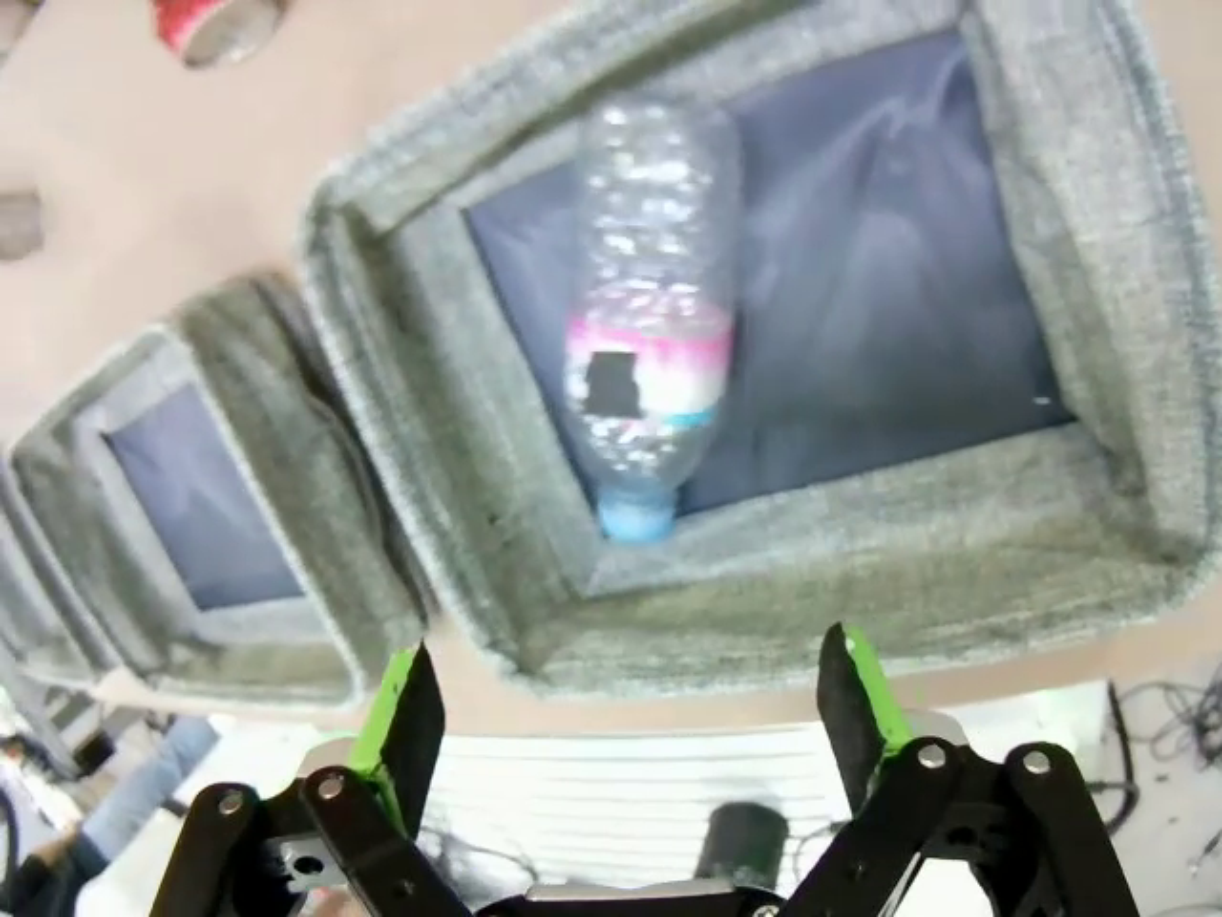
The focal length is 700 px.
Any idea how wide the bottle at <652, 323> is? 0.057 meters.
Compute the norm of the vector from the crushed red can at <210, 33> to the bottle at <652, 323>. 0.246 meters.
